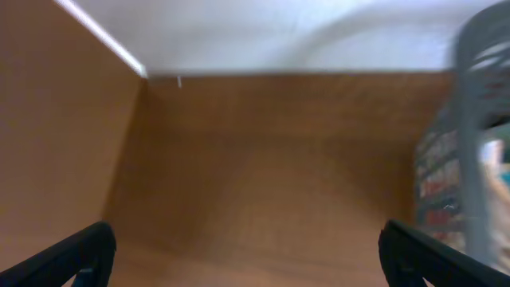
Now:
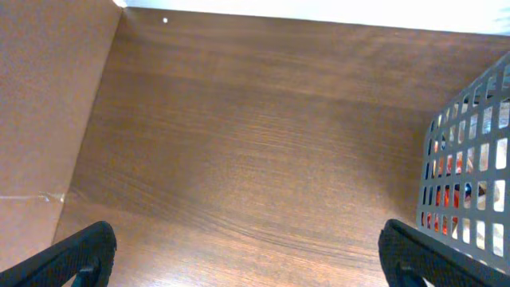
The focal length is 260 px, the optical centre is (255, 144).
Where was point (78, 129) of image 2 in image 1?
[111, 179]
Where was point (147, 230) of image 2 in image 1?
[170, 267]
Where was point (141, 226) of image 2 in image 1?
[164, 263]
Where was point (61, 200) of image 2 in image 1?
hidden
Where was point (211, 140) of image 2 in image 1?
[224, 181]
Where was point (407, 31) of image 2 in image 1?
[385, 75]
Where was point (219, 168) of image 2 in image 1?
[232, 206]
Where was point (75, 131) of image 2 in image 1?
[108, 180]
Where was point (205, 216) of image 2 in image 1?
[221, 250]
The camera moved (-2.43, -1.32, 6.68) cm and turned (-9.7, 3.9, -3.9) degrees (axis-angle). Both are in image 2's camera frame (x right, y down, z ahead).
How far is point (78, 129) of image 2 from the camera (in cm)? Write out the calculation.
In image 1: (111, 179)
Lens distortion: small
With the camera's turn undone = (111, 179) rotated by (9.7, -3.9, 3.9) degrees = (87, 124)
Parallax in x = 87 - 78 = 9 px, too small to triangulate
Depth by eye ≈ 52.1 cm
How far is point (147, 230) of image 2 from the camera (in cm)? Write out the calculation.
In image 1: (170, 267)
Lens distortion: small
With the camera's turn undone = (170, 267) rotated by (9.7, -3.9, 3.9) degrees = (149, 213)
Parallax in y = 213 - 230 = -17 px
Pixels from centre = 213 - 144 = 69 px
Depth = (focal length × move down - pixels from centre × move ahead) / parallax = (260 × (-1.32) - 69 × 6.68) / (-17) = (-343.2 - 460.92) / (-17) = -804.12 / (-17) = 47.3 cm
